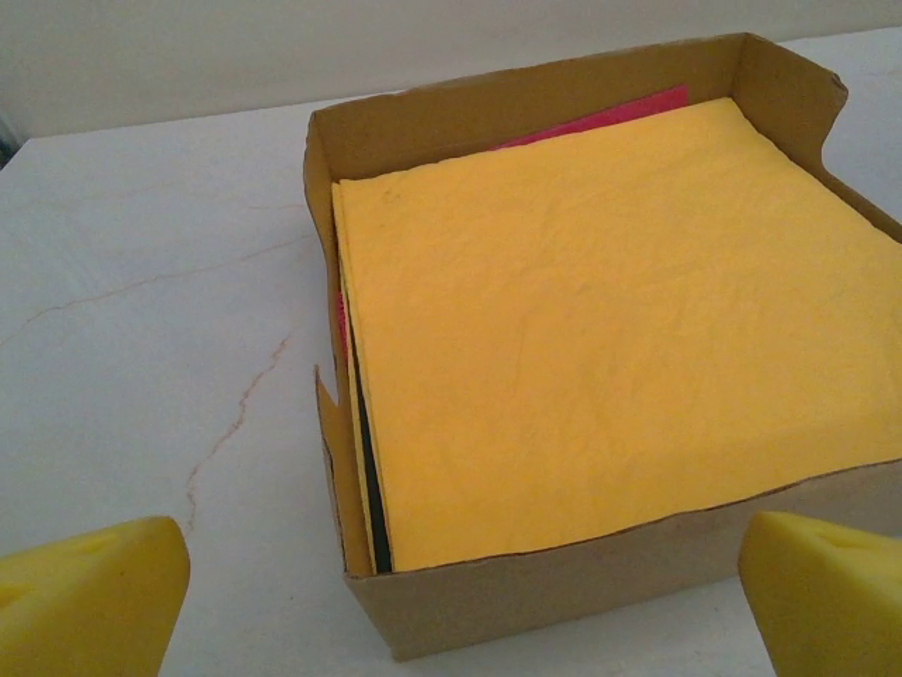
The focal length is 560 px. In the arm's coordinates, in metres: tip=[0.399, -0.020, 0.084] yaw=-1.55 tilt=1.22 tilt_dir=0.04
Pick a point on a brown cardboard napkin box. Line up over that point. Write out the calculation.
Brown cardboard napkin box: at (455, 605)
Going straight down, the gripper lands at: (468, 587)
Gap right in the image ≈ -0.003 m
Gap up in the image ≈ 0.001 m
Image right, in the arm's axes = (cos(yaw), sin(yaw)) = (cos(-1.55), sin(-1.55)) = (0.021, -1.000)
Image up, in the arm's axes = (-sin(yaw), cos(yaw)) = (1.000, 0.021)
Move = gap right · image right + gap up · image up = -0.003 · (0.021, -1.000) + 0.001 · (1.000, 0.021) = (0.001, 0.003) m
Goal = tip + move = (0.399, -0.020) + (0.001, 0.003) = (0.400, -0.017) m
Length of the move = √(0.001² + 0.003²) = 0.003 m
Lined up before moving (within 0.02 m)? 0.003 < 0.02, so yes
